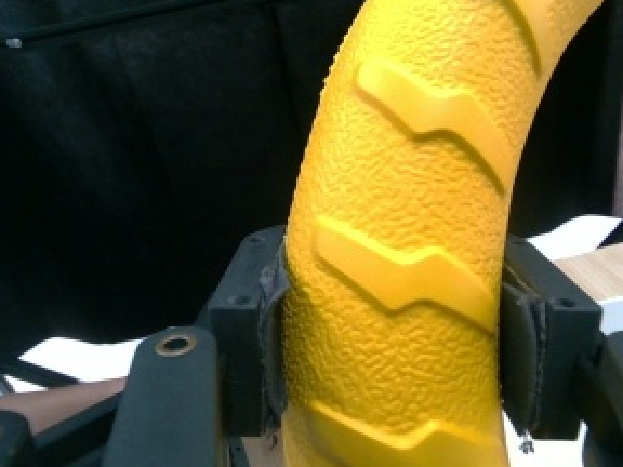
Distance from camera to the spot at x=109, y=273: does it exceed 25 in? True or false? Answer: true
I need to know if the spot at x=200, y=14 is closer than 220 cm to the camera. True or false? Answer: true
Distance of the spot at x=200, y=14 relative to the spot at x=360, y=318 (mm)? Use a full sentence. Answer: Going straight from the spot at x=360, y=318 to the spot at x=200, y=14 covers 1147 mm.
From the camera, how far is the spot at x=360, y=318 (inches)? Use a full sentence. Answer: From where the picture was taken, the spot at x=360, y=318 is about 2.9 in away.
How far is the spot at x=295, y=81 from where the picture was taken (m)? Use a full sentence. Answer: Along the camera's viewing axis, the spot at x=295, y=81 is 1.203 m out.
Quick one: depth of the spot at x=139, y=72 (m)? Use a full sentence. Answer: The estimated depth of the spot at x=139, y=72 from the camera is 1.136 m.
